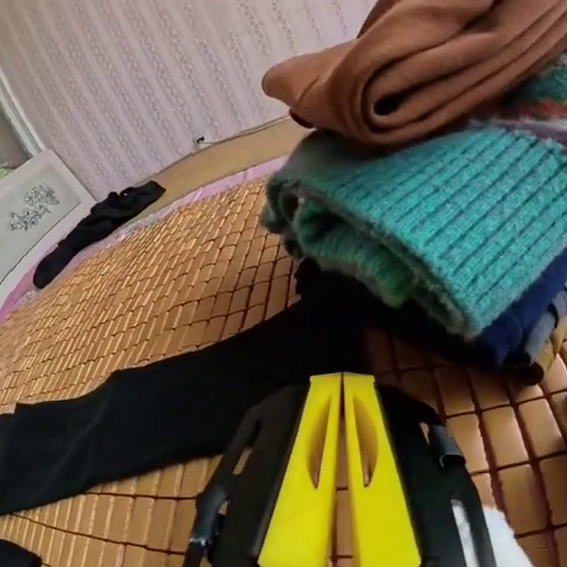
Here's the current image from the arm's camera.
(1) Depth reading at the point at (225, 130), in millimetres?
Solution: The point at (225, 130) is at a depth of 1849 mm.
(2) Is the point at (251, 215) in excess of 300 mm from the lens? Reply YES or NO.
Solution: YES
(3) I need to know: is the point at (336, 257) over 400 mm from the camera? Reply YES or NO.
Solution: NO
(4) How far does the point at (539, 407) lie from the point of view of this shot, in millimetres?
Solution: The camera is separated from the point at (539, 407) by 160 mm.
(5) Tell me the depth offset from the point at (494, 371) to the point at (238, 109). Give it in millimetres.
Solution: Along the optical axis, the point at (238, 109) lies beyond the point at (494, 371) by 1577 mm.
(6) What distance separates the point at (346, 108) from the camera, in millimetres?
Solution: In this image, the depth of the point at (346, 108) is roughly 120 mm.
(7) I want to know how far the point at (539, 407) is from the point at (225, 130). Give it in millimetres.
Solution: The distance of the point at (539, 407) from the point at (225, 130) is about 2026 mm.
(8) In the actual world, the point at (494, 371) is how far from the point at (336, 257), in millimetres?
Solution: A string stretched from the point at (494, 371) to the point at (336, 257) would measure 146 mm.
